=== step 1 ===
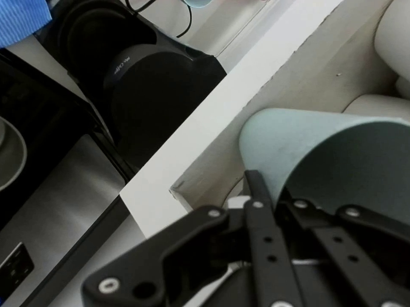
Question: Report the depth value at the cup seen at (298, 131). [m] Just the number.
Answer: 0.159

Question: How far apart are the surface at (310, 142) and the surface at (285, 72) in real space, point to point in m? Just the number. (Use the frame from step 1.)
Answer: 0.127

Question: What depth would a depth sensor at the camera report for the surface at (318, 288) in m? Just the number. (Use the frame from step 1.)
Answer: 0.085

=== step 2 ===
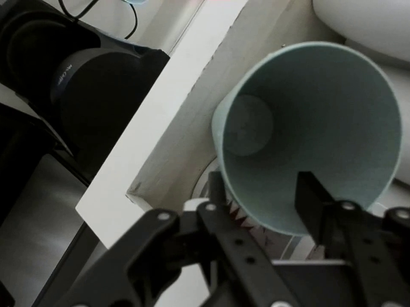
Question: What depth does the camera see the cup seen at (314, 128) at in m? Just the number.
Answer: 0.218

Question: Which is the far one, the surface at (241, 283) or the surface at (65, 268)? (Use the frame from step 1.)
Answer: surface at (65, 268)

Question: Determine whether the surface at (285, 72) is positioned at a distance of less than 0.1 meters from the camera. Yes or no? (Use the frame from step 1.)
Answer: no

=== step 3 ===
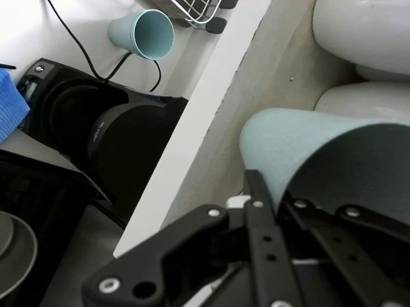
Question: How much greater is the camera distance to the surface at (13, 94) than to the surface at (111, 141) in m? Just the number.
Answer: 0.145

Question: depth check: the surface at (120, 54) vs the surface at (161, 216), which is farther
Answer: surface at (120, 54)

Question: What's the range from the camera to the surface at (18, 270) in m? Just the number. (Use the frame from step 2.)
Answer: 0.570

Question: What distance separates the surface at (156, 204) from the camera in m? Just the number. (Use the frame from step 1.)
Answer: 0.250

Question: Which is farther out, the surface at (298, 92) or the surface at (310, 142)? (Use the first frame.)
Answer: surface at (298, 92)

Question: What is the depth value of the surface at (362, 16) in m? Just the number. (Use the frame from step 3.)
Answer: 0.258

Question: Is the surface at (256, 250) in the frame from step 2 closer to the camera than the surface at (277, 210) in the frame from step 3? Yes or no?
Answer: yes

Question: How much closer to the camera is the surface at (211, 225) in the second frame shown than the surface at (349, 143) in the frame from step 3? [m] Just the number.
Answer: 0.079

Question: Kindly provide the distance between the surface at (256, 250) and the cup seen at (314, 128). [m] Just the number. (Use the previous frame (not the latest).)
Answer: 0.148

